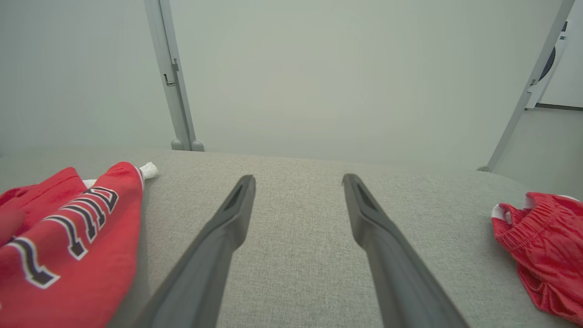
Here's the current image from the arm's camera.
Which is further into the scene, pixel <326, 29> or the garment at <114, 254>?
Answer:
pixel <326, 29>
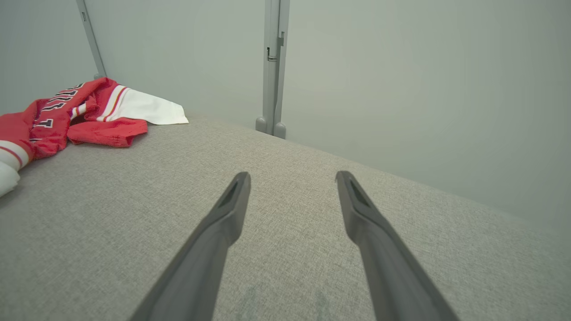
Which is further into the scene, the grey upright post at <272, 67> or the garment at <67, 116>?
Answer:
the grey upright post
